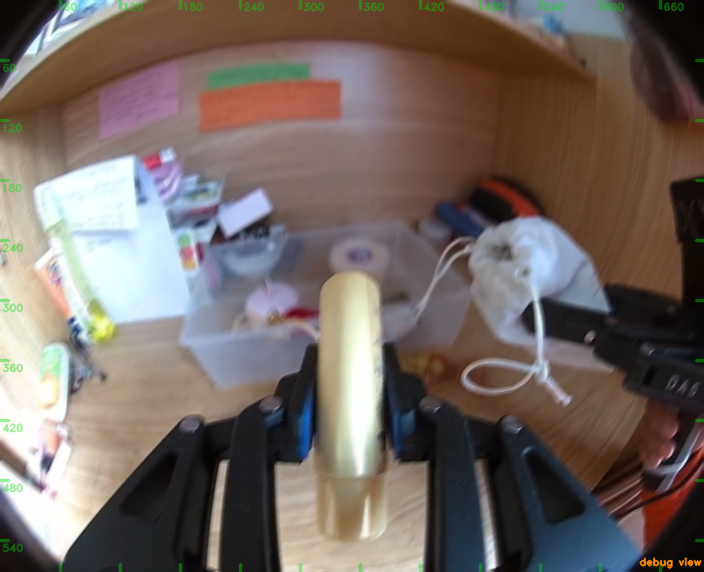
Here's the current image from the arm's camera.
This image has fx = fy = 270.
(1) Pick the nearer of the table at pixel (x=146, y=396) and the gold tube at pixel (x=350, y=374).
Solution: The gold tube.
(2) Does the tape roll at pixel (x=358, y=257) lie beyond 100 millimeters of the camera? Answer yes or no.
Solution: yes
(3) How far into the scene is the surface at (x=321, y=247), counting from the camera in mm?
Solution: Roughly 341 millimeters.
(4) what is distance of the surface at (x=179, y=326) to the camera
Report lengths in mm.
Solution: Looks like 289 millimeters.
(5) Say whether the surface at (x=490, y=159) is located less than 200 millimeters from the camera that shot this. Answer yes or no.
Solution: no
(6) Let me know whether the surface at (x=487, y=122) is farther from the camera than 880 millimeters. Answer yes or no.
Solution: no
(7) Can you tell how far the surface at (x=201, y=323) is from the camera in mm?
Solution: The camera is 228 millimeters from the surface at (x=201, y=323).
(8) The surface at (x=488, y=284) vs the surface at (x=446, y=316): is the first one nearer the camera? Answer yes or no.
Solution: yes
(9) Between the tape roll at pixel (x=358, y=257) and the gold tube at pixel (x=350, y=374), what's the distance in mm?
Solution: Just about 219 millimeters.
